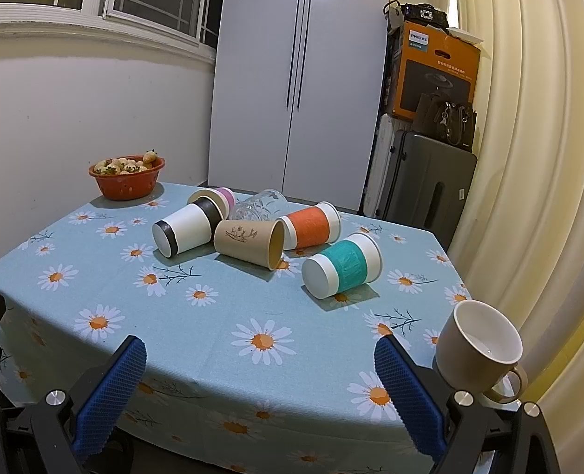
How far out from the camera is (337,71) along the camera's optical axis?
1.455m

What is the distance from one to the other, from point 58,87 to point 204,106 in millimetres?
1115

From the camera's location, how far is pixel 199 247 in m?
0.431

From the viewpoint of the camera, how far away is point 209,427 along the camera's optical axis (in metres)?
0.253

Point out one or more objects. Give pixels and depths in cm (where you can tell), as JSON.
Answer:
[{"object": "light blue daisy cloth", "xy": [215, 324], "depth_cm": 29.3}, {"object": "teal-sleeved cup", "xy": [342, 266], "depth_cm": 34.4}, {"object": "clear glass", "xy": [259, 205]}, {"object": "beige mug", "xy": [477, 347]}, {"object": "brown paper cup", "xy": [248, 243], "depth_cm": 37.7}, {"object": "orange-sleeved cup", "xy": [310, 232], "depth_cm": 44.6}]

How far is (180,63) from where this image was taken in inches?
46.33

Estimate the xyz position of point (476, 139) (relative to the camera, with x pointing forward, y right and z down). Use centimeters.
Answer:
(111.1, 89.9, -48.2)

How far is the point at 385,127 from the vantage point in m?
1.450

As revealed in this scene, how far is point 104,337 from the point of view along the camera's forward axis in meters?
0.235

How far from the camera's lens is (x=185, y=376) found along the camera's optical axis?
224mm

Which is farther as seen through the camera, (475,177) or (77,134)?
(475,177)

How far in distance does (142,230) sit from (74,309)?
0.722ft

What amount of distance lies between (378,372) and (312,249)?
374 millimetres

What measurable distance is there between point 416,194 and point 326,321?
1069mm

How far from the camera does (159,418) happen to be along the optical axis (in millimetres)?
268

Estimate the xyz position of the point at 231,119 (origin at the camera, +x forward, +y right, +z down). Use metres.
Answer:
(1.653, -0.358, -0.744)

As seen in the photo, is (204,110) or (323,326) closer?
(323,326)

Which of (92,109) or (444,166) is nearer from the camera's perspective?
(92,109)
